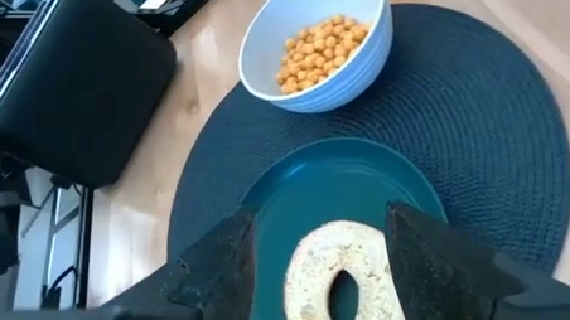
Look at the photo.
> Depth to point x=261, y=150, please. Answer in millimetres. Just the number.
430
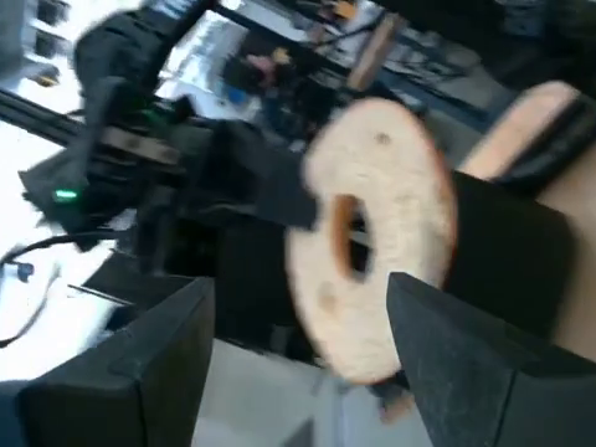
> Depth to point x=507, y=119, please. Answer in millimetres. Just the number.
682
